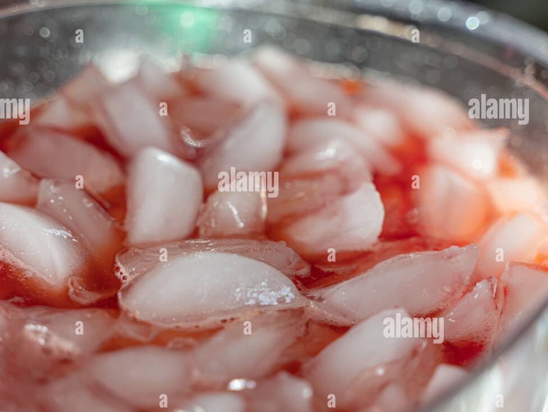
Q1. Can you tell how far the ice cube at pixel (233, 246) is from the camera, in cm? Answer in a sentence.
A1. Seen from the camera, the ice cube at pixel (233, 246) lies at a depth of 20.7 cm.

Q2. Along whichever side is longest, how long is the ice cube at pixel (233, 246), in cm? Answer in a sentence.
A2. The longest measurement of the ice cube at pixel (233, 246) is around 3.4 cm.

